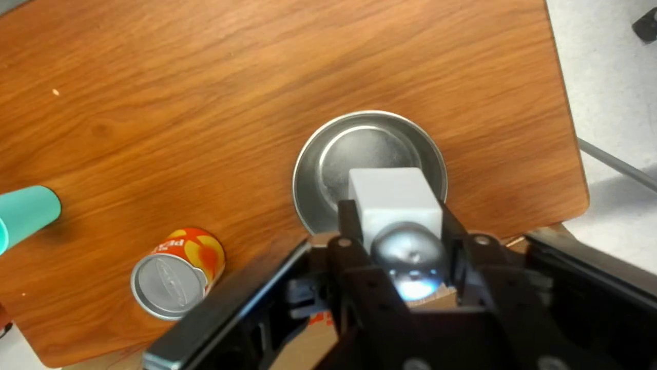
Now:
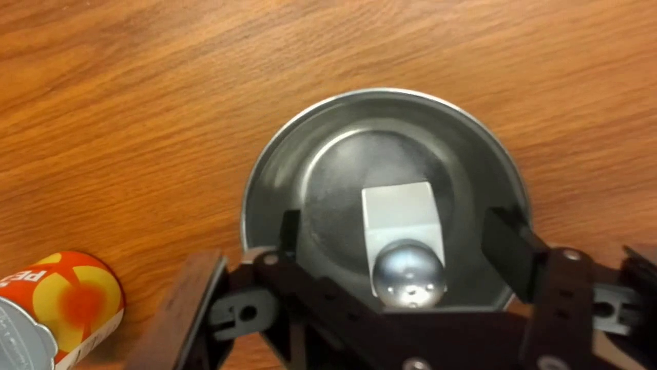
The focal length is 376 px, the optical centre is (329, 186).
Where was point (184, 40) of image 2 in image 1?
[262, 89]
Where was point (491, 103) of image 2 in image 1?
[450, 115]
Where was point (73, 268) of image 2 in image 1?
[197, 237]
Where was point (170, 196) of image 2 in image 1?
[255, 186]
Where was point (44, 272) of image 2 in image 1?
[182, 240]
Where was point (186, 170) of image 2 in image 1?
[265, 169]
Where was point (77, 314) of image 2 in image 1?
[208, 263]
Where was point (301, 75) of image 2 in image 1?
[336, 106]
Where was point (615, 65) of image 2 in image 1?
[516, 90]
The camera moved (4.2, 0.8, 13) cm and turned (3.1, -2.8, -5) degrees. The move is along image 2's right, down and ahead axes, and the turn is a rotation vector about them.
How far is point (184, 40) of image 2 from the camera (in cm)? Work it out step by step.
In image 1: (262, 89)
Lens distortion: small
Without the rotation = (262, 89) rotated by (-3.1, 2.8, 5) degrees = (289, 106)
Disparity in x = 289 - 184 = 105 px
Pixels from centre = 289 - 329 = -40 px
Depth = (focal length * move right - pixels from centre * move ahead) / disparity = (376 * 4.2 - (-40) * 13) / 105 = (1579.2 - (-520)) / 105 = 2099.2 / 105 = 20.0 cm
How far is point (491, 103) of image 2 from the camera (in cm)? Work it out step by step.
In image 1: (450, 115)
Lens distortion: small
Without the rotation = (450, 115) rotated by (-3.1, 2.8, 5) degrees = (474, 146)
Disparity in y = 146 - 103 = 43 px
Pixels from centre = 146 - 186 = -40 px
Depth = (focal length * move down - pixels from centre * move ahead) / disparity = (376 * 0.8 - (-40) * 13) / 43 = (300.8 - (-520)) / 43 = 820.8 / 43 = 19.1 cm
